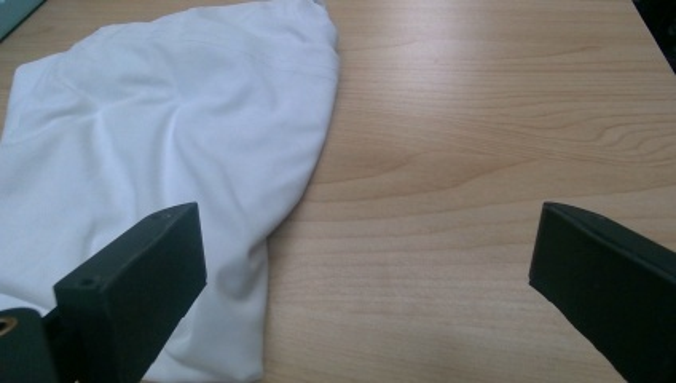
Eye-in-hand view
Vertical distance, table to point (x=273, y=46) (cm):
1.9
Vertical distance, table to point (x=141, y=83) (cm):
2.0
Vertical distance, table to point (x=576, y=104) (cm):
0.0
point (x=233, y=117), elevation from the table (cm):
1.6
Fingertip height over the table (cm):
4.6
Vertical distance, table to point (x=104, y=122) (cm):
1.7
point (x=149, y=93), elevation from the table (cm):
1.8
